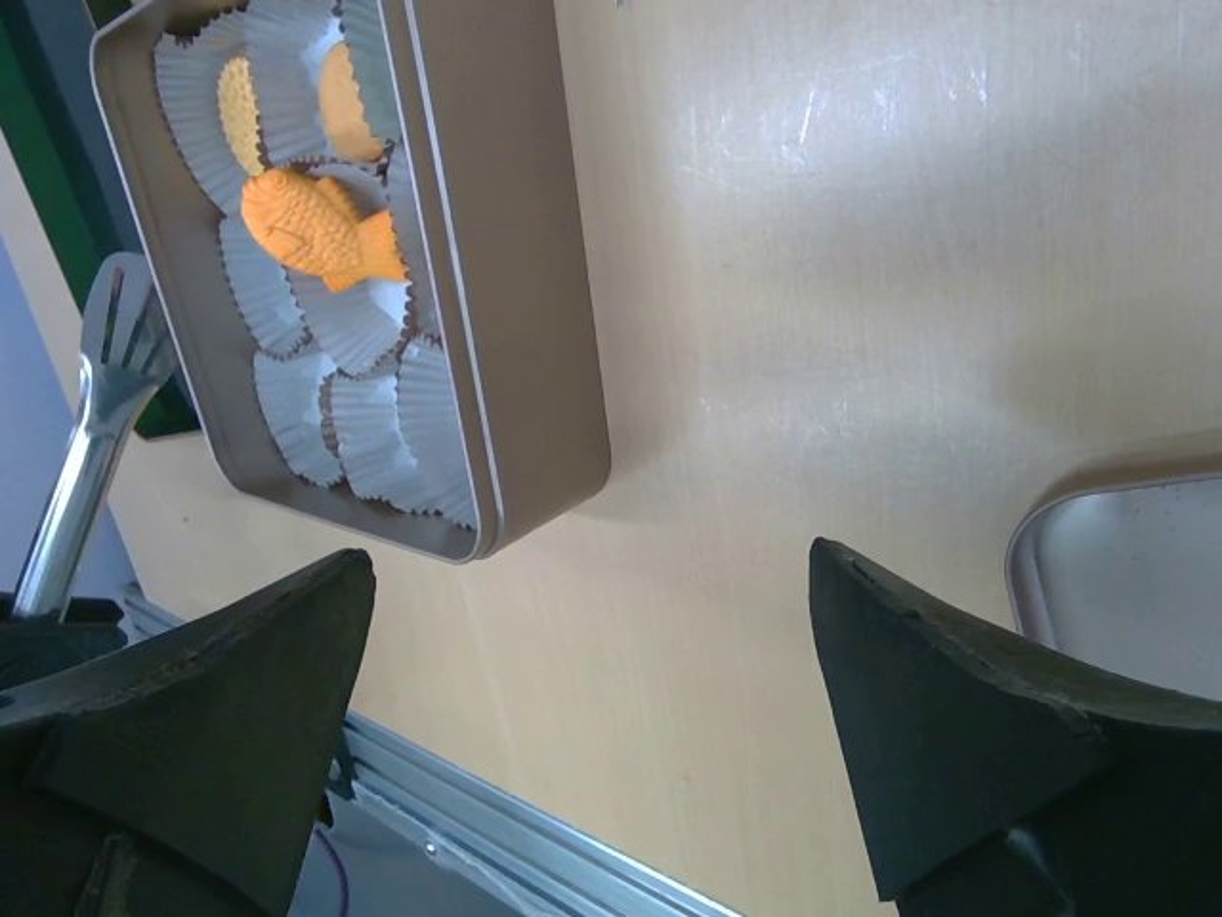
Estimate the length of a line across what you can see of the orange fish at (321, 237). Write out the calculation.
True size ≈ 3.2 cm
Opposite edges: (302, 270), (346, 195)
Size in the image = √((346 − 302)² + (270 − 195)²) = 87 px
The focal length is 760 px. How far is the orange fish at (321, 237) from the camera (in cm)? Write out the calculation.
Depth = focal length × true size ÷ size in the image = 760 × 3.2 ÷ 87 = 28.0 cm
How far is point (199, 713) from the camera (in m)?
0.087
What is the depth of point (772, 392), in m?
0.213
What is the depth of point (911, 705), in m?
0.097
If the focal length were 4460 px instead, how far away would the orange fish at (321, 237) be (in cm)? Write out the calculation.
Depth = focal length × true size ÷ size in the image = 4460 × 3.2 ÷ 87 = 164.0 cm
